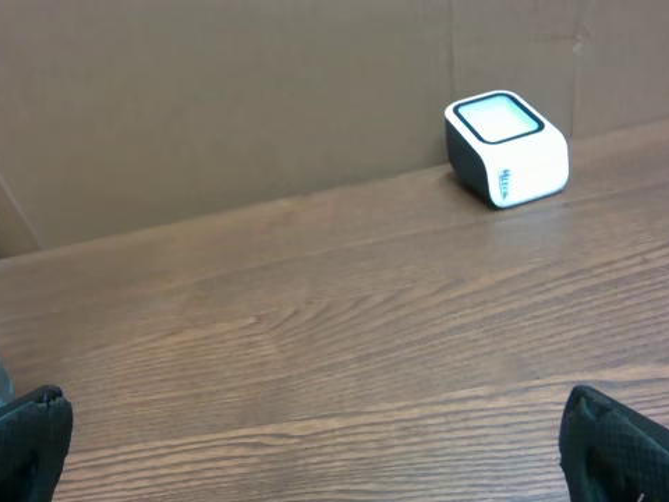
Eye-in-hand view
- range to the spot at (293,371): 13.5 in
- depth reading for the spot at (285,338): 14.8 in
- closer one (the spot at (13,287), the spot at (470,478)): The spot at (470,478)
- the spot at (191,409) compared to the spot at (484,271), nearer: The spot at (191,409)
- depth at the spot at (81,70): 22.0 in
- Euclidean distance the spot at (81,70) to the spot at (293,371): 19.2 in
